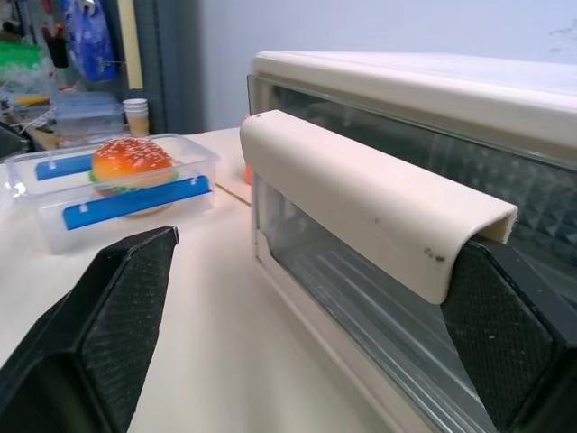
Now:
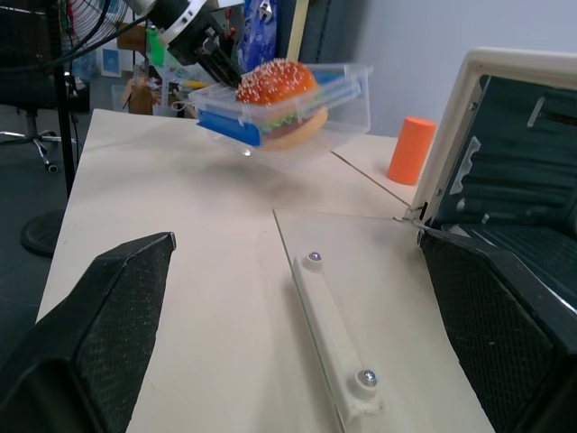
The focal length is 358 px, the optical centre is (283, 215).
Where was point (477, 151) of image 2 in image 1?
hidden
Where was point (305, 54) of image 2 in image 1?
[145, 46]
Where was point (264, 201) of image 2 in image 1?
hidden
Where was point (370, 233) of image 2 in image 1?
[215, 276]
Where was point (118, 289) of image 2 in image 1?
on the gripper
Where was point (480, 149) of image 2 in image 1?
hidden
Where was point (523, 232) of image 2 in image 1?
hidden
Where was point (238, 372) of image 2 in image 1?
out of view
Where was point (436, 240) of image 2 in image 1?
on the gripper
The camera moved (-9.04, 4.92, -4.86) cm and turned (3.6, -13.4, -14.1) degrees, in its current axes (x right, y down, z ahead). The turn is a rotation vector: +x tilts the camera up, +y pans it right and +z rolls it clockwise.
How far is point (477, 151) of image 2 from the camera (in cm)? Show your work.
Match in image 1: hidden, so can't triangulate
Depth by eye ≈ 31.9 cm
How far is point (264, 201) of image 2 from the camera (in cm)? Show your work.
Match in image 1: hidden, so can't triangulate
Depth by eye ≈ 38.8 cm
